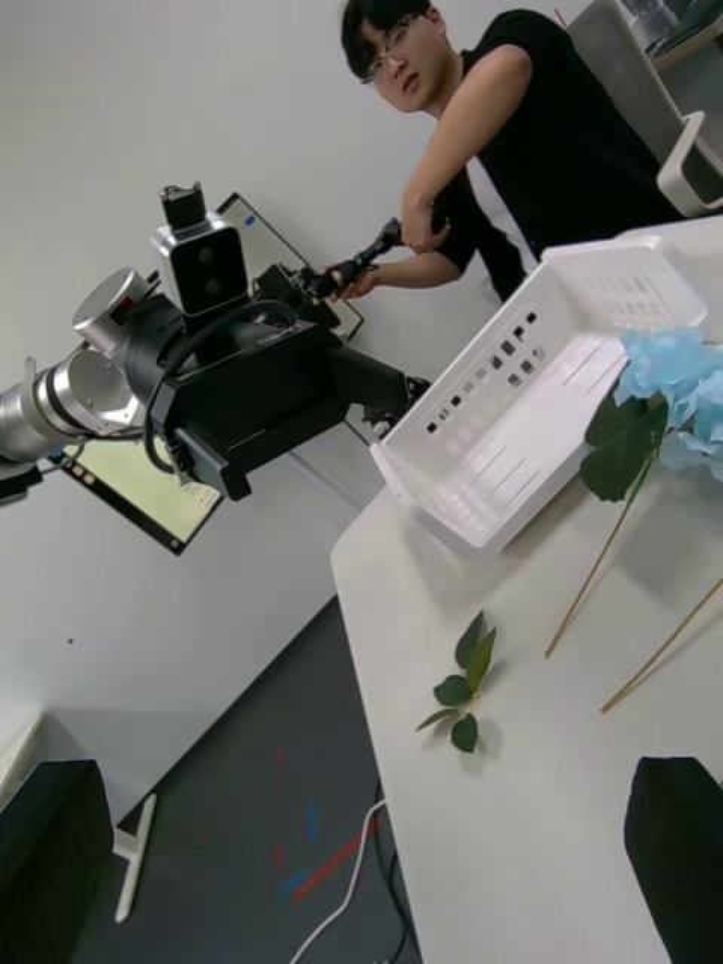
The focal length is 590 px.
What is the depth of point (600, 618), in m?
0.49
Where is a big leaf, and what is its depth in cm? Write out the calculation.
Position in the image: (452, 690)
Edge pixels: (446, 679), (458, 705)
Size in the image = √((458 - 446)² + (705 - 679)²) = 29 px
Physical size ≈ 2.7 cm
Distance = focal length · physical size / size in the image = 590 · 2.7 / 29 = 54.9 cm
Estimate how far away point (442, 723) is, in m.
0.56
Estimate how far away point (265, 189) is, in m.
2.12
